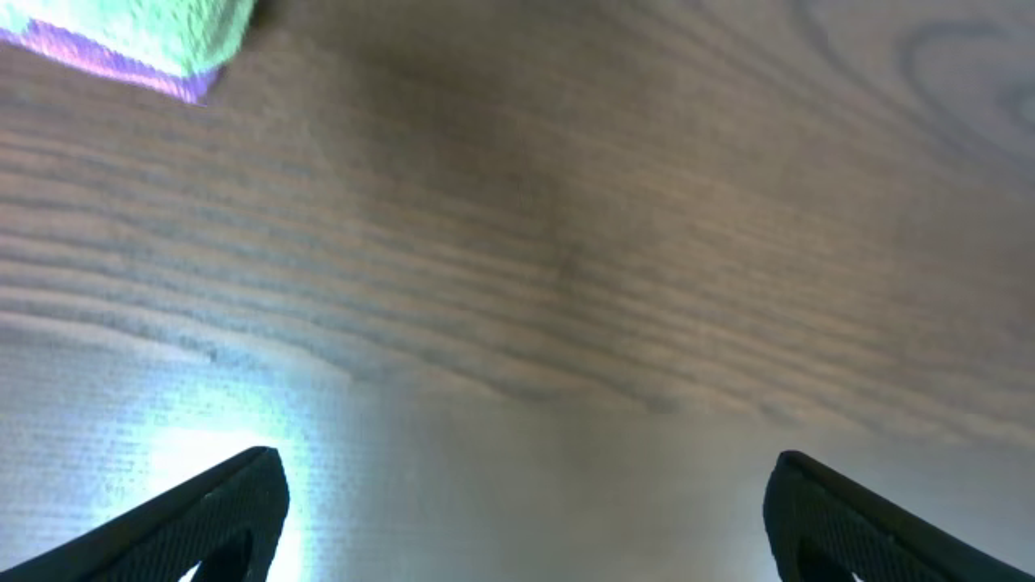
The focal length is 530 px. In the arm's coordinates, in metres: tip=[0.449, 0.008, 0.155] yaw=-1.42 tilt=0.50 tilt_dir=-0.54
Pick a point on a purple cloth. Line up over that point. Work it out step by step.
Purple cloth: at (52, 41)
Where the gripper would land: (404, 336)
Offset right in the picture ≈ -0.123 m
Offset up in the picture ≈ 0.112 m
Picture right, in the arm's axes = (cos(yaw), sin(yaw)) = (cos(-1.42), sin(-1.42)) = (0.150, -0.989)
Picture up, in the arm's axes = (-sin(yaw), cos(yaw)) = (0.989, 0.150)
Move = offset right · picture right + offset up · picture up = -0.123 · (0.150, -0.989) + 0.112 · (0.989, 0.150) = (0.092, 0.138) m
Target = tip + move = (0.449, 0.008) + (0.092, 0.138) = (0.541, 0.146) m
Length of the move = √(0.092² + 0.138²) = 0.166 m
Lined up to begin with (within 0.02 m)? 0.166 ≥ 0.02, so no
